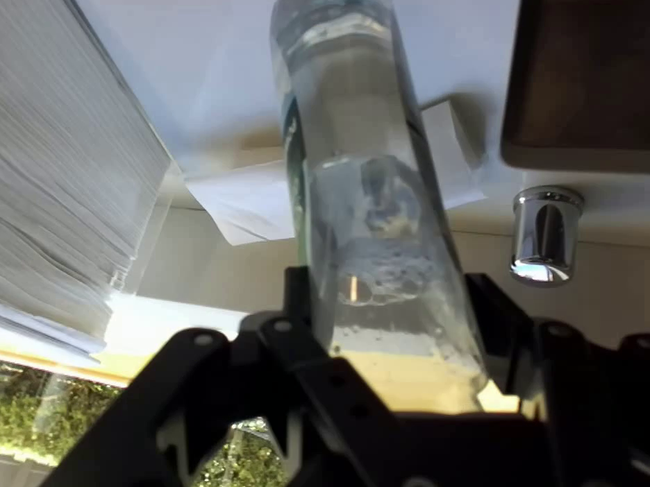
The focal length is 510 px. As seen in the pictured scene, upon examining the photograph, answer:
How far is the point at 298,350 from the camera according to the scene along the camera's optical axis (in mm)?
111

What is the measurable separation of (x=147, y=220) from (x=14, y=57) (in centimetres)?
17.3

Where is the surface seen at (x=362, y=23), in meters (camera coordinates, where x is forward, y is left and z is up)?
(0.205, -0.015, 0.088)

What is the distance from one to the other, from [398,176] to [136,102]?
28.0 cm

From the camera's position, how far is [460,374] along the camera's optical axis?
0.137m

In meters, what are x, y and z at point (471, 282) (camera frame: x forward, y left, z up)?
(0.160, -0.045, -0.012)

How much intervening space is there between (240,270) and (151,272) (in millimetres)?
95

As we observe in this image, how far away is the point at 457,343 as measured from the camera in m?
0.139

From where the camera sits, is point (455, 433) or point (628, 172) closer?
point (455, 433)

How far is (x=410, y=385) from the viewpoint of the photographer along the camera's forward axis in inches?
5.39

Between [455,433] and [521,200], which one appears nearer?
[455,433]

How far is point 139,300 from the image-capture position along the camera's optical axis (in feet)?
1.628

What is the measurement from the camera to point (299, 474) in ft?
0.271

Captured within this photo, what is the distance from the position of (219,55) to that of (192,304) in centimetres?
24.4

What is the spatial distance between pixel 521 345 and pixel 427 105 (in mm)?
218

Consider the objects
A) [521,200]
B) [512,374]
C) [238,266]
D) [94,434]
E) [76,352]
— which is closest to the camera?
[94,434]

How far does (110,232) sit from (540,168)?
306 mm

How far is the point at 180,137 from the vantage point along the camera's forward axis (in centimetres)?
40.4

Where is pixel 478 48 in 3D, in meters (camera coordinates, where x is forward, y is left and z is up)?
(0.272, -0.080, 0.102)

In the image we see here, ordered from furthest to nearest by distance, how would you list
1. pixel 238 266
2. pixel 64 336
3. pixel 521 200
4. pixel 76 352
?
pixel 238 266
pixel 521 200
pixel 76 352
pixel 64 336

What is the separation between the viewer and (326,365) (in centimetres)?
10.1

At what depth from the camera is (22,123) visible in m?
0.272
